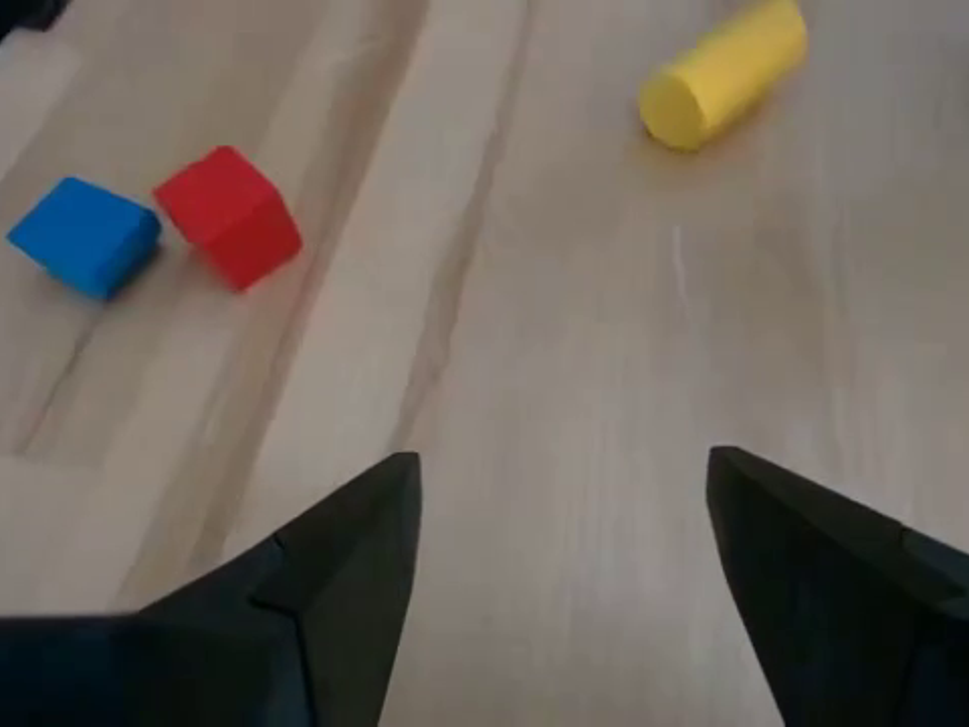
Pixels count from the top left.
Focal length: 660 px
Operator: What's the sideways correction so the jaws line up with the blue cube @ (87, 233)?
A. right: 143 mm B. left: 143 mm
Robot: B. left: 143 mm
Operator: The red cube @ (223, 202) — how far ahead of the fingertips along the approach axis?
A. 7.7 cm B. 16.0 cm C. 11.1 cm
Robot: C. 11.1 cm
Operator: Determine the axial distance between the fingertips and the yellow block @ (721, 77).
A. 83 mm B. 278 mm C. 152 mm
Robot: C. 152 mm
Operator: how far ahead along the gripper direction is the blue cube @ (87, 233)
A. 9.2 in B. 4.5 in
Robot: B. 4.5 in
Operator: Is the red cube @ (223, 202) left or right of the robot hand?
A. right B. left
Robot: B. left
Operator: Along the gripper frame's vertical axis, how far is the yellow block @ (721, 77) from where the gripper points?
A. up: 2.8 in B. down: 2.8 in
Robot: A. up: 2.8 in
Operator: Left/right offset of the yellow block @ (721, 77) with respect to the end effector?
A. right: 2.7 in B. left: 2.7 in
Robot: A. right: 2.7 in
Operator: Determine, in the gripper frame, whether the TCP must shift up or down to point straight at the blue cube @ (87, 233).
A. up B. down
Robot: A. up
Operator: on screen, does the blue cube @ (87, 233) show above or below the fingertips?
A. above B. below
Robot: A. above
